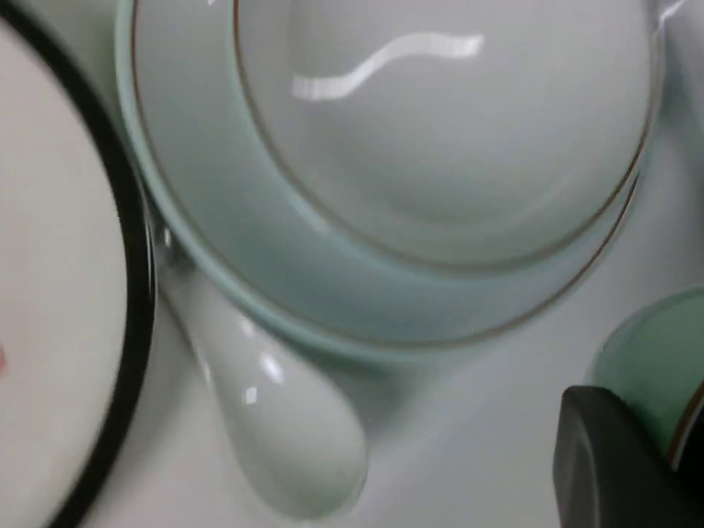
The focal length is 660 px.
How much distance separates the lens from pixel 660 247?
0.265m

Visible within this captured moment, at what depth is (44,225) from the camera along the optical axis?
205 mm

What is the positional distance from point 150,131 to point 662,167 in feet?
0.657

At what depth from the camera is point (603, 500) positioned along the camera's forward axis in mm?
84

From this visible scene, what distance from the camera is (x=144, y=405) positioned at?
0.215 metres

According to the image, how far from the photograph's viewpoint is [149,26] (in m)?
0.212

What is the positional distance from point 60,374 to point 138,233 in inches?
1.90

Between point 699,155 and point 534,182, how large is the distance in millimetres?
102

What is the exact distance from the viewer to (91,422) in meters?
0.197

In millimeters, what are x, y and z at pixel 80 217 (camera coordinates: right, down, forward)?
(-82, -14, 203)

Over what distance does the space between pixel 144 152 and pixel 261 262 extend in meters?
0.048

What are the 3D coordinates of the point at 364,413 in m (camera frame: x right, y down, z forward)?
(0.004, 0.052, 0.228)

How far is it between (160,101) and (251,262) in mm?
58

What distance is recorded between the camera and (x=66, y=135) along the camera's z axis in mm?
200

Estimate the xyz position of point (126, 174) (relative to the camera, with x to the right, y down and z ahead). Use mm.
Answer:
(-67, -27, 201)

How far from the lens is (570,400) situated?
113mm

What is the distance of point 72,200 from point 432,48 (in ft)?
0.428

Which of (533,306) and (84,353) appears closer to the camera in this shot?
(84,353)

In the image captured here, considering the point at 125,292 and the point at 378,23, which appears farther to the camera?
the point at 378,23

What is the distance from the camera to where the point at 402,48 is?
0.766ft
